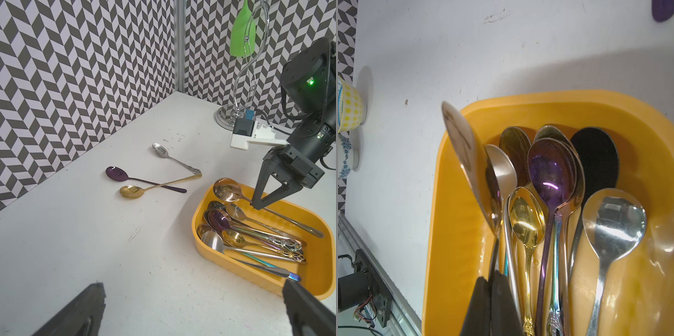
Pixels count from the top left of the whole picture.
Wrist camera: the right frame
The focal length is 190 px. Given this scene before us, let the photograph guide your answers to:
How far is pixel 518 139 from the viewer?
0.532ft

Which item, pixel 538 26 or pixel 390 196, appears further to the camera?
pixel 390 196

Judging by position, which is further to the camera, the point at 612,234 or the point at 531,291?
the point at 531,291

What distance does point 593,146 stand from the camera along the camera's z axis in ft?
0.447

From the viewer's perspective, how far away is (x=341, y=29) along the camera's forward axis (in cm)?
46.9

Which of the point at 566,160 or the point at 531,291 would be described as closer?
the point at 566,160

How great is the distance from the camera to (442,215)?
0.171m

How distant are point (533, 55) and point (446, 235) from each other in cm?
18.4

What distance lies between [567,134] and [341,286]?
485 mm

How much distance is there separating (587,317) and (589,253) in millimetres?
46

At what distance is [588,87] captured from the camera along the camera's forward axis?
168mm

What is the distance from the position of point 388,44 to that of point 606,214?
1.468 feet

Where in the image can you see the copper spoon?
[466, 151]

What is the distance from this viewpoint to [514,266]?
17.8cm

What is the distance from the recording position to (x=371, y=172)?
0.376 metres

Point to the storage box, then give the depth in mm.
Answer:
(453,232), 182 mm

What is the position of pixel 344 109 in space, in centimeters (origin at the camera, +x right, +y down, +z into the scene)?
(-34.6, -11.9, 35.5)

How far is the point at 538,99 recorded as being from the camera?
12.0 centimetres

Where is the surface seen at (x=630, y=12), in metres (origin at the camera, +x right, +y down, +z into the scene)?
(0.087, -0.105, 0.157)
